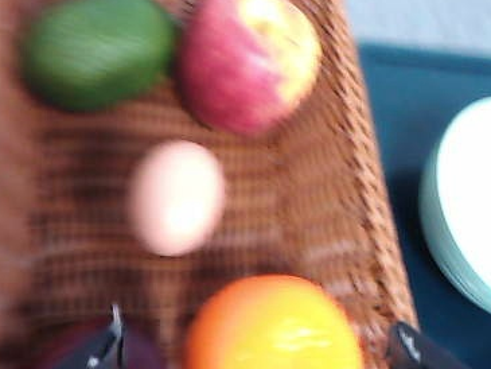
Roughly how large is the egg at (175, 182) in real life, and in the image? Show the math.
Physical span ≈ 5.6 cm
Edges: (175, 140), (175, 255)
Span in the image = 255 − 140 = 115 px
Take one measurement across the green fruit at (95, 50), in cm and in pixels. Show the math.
Physical span ≈ 7.6 cm
Edges: (22, 69), (175, 30)
Span in the image = √((175 − 22)² + (69 − 30)²) = 158 px
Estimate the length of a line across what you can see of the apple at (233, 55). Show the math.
Physical span ≈ 7.0 cm
Edges: (183, 38), (314, 82)
Span in the image = √((314 − 183)² + (82 − 38)²) = 138 px
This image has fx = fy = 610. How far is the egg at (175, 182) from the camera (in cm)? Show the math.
Distance from the camera = focal length × physical span / span in the image = 610 × 5.6 / 115 = 29.7 cm
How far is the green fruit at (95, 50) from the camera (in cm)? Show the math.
Distance from the camera = focal length × physical span / span in the image = 610 × 7.6 / 158 = 29.3 cm
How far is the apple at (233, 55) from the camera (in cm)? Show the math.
Distance from the camera = focal length × physical span / span in the image = 610 × 7.0 / 138 = 30.9 cm
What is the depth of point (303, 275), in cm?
32.6
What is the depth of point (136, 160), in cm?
32.5
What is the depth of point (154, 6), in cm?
30.6
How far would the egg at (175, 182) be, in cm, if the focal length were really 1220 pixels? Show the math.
Distance from the camera = focal length × physical span / span in the image = 1220 × 5.6 / 115 = 59.4 cm
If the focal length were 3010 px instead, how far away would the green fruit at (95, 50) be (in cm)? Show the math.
Distance from the camera = focal length × physical span / span in the image = 3010 × 7.6 / 158 = 144.8 cm
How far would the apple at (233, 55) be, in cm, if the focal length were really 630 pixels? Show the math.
Distance from the camera = focal length × physical span / span in the image = 630 × 7.0 / 138 = 32.0 cm
